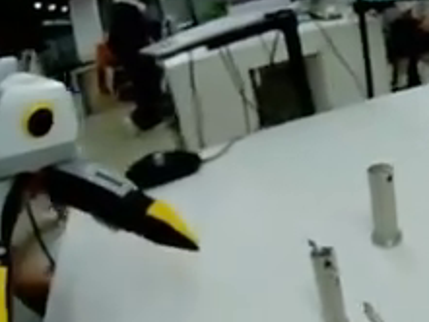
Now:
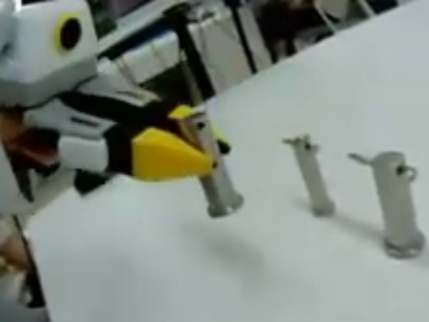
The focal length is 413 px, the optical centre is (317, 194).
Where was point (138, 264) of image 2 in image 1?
[137, 308]
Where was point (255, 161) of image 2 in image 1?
[296, 223]
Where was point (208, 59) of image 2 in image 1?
[327, 61]
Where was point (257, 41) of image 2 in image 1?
[379, 54]
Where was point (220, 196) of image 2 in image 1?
moved
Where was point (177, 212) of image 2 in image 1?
[199, 259]
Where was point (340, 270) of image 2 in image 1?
out of view
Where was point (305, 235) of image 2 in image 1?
out of view
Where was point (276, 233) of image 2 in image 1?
out of view
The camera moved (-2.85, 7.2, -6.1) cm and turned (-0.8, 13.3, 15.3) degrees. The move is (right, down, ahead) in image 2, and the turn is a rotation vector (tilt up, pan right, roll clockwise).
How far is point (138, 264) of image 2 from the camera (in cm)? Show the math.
Match in image 1: (137, 308)
Lens distortion: too large to triangulate
Depth ≈ 32.7 cm
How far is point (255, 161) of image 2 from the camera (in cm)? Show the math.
Match in image 1: (296, 223)
Lens distortion: small
Without the rotation = (296, 223) rotated by (0.8, -13.3, -15.3) degrees = (206, 236)
Parallax in y = 236 - 161 = 75 px
Pixels from centre = 236 - 194 = 42 px
Depth = (focal length · move down - pixels from centre · move ahead) / parallax = (413 · 7.2 - 42 · (-6.1)) / 75 = (2973.6 - (-256.2)) / 75 = 3229.8 / 75 = 43.1 cm
